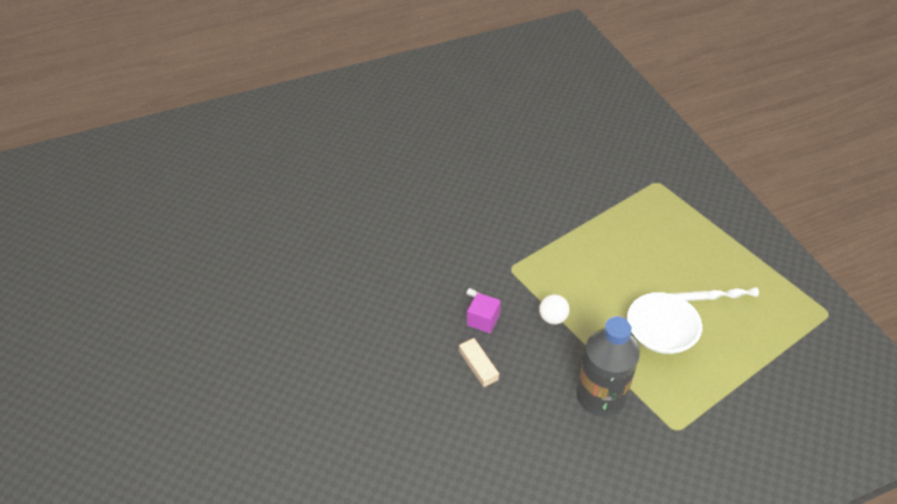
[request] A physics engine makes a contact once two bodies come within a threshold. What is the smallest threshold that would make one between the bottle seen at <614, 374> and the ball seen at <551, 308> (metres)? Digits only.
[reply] 0.08
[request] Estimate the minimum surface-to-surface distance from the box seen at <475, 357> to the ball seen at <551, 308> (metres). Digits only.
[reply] 0.10
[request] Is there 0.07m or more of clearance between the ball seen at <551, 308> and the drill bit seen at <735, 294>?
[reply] yes
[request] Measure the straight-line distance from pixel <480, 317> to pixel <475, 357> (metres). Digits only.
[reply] 0.06
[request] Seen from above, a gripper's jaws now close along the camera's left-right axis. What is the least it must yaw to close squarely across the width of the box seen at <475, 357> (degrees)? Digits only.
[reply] 28
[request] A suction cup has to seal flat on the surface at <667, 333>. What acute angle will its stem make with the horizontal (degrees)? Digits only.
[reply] 90
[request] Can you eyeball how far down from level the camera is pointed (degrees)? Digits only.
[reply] 49
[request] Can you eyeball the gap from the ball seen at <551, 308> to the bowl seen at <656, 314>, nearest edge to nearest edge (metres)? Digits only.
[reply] 0.08
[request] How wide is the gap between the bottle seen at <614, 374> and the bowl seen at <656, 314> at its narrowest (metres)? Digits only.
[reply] 0.05
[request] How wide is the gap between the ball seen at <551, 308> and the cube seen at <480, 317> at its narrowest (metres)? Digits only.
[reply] 0.05
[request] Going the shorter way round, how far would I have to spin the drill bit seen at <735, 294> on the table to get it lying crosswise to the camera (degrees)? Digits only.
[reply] 4
